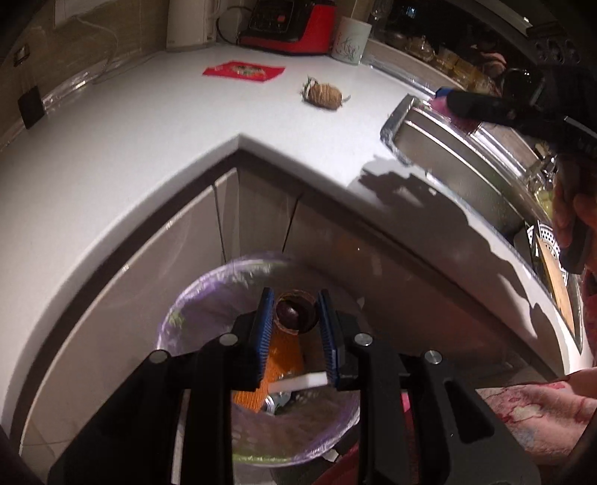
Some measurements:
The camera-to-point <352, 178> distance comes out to seven inches.
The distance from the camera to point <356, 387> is three inches.
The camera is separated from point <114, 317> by seven inches.
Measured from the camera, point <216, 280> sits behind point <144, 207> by five inches.
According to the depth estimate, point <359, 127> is ten inches from the camera.
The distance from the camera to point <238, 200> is twelve inches.
